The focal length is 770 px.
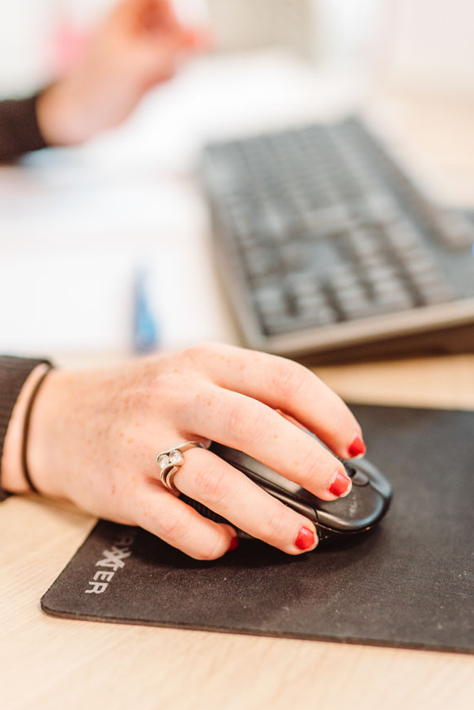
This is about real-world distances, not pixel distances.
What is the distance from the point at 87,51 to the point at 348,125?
1.11 feet

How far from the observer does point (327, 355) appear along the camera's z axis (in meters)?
0.54

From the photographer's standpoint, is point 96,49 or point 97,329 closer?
point 97,329

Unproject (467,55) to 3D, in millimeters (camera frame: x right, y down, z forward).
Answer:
(298, -388, 1009)

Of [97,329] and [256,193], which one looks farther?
[256,193]

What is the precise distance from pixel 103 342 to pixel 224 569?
9.9 inches

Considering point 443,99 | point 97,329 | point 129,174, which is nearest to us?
point 97,329

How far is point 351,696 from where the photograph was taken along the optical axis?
310 mm

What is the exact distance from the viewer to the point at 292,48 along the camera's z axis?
1.21m

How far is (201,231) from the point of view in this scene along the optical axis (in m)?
0.74

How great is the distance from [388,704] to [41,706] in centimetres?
14

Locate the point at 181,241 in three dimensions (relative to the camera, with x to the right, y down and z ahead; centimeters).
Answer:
(-5, -11, 72)

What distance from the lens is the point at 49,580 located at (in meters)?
0.38

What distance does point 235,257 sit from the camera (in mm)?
633

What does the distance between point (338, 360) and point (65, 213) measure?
38 centimetres

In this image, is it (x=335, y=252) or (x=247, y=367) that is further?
(x=335, y=252)

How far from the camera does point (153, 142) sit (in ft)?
3.15

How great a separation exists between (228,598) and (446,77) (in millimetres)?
893

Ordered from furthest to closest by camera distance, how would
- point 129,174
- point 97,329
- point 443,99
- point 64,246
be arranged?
1. point 443,99
2. point 129,174
3. point 64,246
4. point 97,329

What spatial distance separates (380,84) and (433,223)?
62cm

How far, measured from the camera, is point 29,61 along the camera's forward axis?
144cm

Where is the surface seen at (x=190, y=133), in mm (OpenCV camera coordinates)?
(-59, -280, 987)

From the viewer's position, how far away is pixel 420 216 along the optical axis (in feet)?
2.16
